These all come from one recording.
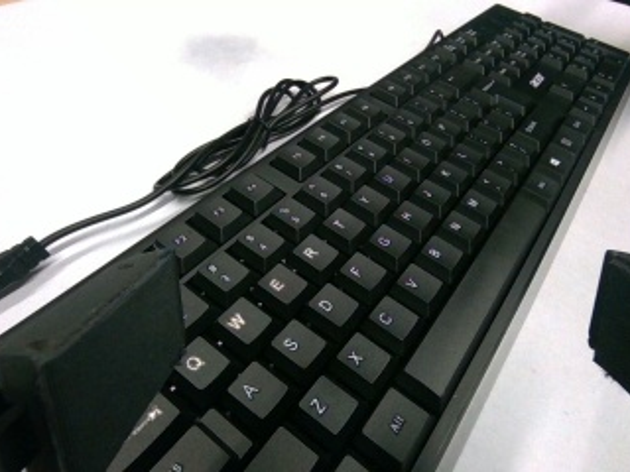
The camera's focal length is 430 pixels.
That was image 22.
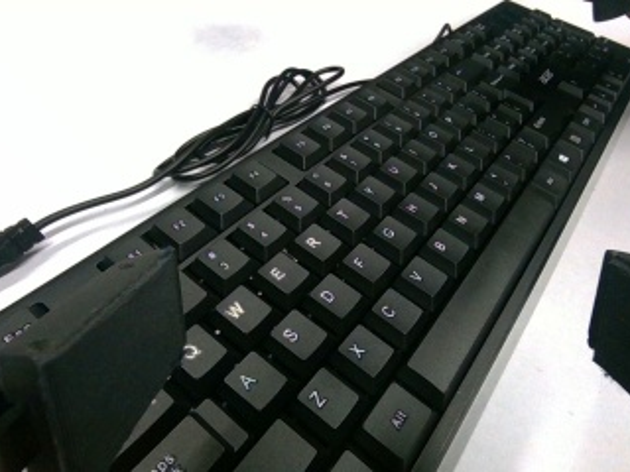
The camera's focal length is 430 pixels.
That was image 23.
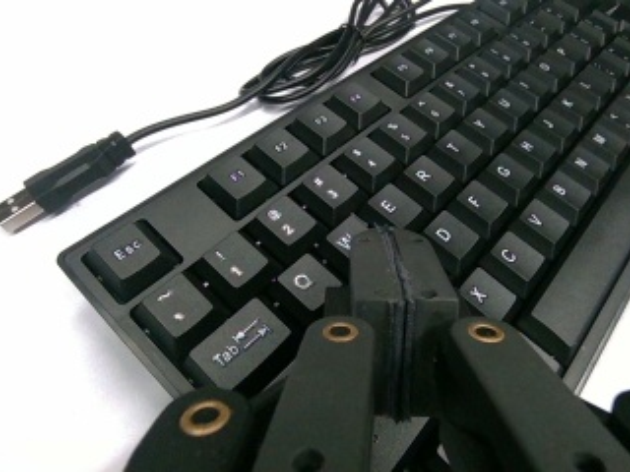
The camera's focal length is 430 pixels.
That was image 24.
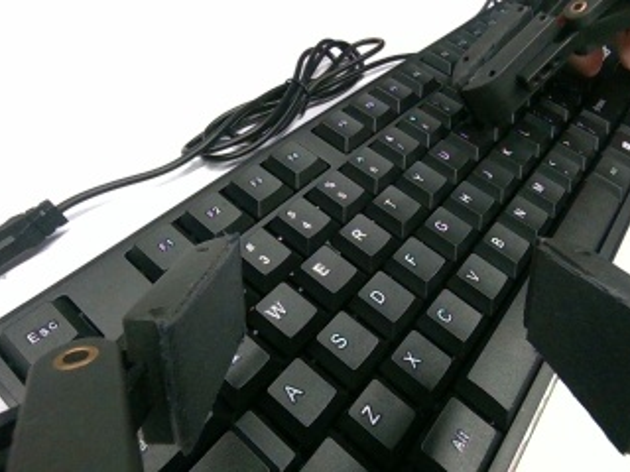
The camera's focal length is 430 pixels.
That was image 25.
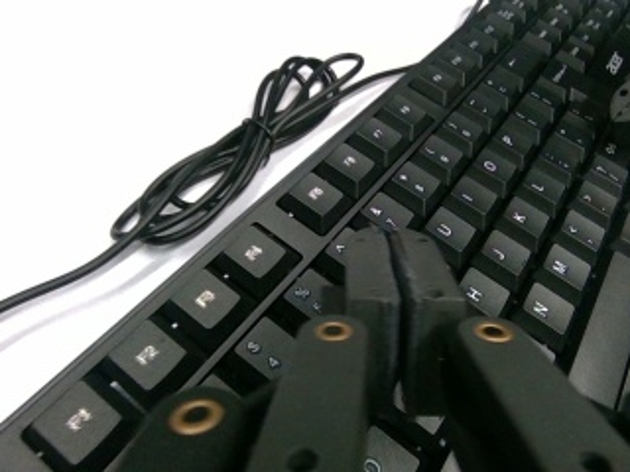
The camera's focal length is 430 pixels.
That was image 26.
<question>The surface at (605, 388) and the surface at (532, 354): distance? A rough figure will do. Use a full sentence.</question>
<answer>The surface at (605, 388) and the surface at (532, 354) sit about 3 inches from each other.</answer>
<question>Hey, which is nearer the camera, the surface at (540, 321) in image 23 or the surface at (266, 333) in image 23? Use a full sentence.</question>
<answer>Of the surface at (540, 321) in image 23 and the surface at (266, 333) in image 23, the shallower in depth is the surface at (266, 333) in image 23.</answer>
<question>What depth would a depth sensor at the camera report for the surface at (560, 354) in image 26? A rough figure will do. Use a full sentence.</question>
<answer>The surface at (560, 354) in image 26 sits 5 inches from the camera.</answer>
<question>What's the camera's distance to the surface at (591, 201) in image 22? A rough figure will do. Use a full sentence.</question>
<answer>The depth of the surface at (591, 201) in image 22 is 9 inches.</answer>
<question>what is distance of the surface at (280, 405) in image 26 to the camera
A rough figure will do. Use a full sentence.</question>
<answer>In camera coordinates, the surface at (280, 405) in image 26 has a depth of 2 inches.</answer>
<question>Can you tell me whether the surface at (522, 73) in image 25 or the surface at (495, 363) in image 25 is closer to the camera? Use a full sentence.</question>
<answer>Comparing the surface at (522, 73) in image 25 with the surface at (495, 363) in image 25, the nearer to the camera is the surface at (495, 363) in image 25.</answer>
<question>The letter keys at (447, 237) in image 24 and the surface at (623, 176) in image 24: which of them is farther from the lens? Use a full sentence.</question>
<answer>When the letter keys at (447, 237) in image 24 and the surface at (623, 176) in image 24 are compared by camera distance, the farther is the surface at (623, 176) in image 24.</answer>
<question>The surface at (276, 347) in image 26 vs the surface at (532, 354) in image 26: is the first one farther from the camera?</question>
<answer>Yes.</answer>
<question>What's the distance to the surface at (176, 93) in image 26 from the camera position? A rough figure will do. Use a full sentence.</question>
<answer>The z-distance from the camera to the surface at (176, 93) in image 26 is 8 inches.</answer>
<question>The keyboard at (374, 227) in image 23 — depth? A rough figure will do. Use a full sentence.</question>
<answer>From the lens, the keyboard at (374, 227) in image 23 is about 7 inches away.</answer>
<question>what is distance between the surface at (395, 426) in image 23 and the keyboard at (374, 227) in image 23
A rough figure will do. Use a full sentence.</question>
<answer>The segment joining the surface at (395, 426) in image 23 and the keyboard at (374, 227) in image 23 has a length of 3 inches.</answer>
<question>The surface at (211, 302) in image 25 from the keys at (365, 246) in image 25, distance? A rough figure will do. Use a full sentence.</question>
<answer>From the surface at (211, 302) in image 25 to the keys at (365, 246) in image 25 it is 3 inches.</answer>
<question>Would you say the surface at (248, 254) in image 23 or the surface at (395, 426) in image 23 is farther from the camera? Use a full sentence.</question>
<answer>Out of the surface at (248, 254) in image 23 and the surface at (395, 426) in image 23, the one further from the camera is the surface at (248, 254) in image 23.</answer>
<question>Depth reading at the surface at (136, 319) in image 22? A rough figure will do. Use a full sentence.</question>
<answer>The estimated depth of the surface at (136, 319) in image 22 from the camera is 3 inches.</answer>
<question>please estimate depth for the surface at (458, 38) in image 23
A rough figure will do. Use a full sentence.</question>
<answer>The estimated depth of the surface at (458, 38) in image 23 from the camera is 11 inches.</answer>
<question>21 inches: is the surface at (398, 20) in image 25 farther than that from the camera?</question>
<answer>No.</answer>
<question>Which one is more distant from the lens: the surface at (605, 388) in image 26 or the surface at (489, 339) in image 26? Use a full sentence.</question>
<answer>Between the surface at (605, 388) in image 26 and the surface at (489, 339) in image 26, the more distant from the lens is the surface at (605, 388) in image 26.</answer>
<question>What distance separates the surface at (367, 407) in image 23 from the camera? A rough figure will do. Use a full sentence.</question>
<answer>From where the picture was taken, the surface at (367, 407) in image 23 is about 5 inches away.</answer>
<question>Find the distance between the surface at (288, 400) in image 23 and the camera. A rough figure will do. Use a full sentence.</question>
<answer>The surface at (288, 400) in image 23 is at a depth of 5 inches.</answer>
